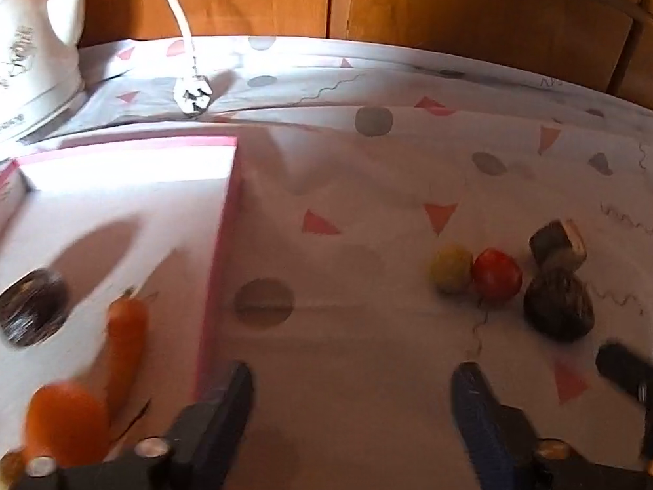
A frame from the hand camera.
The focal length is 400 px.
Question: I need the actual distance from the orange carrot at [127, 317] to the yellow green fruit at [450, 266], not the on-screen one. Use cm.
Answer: 15.9 centimeters.

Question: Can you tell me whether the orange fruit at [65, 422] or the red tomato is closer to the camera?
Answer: The orange fruit.

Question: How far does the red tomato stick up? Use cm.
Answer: 1.9 centimeters.

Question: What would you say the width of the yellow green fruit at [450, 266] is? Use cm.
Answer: 2.2 centimeters.

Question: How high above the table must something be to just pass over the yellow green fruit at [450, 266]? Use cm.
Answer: 1.9 centimeters.

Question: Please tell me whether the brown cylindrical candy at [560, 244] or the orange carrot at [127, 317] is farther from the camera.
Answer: The brown cylindrical candy.

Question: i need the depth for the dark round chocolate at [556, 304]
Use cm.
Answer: 19.5 centimeters.

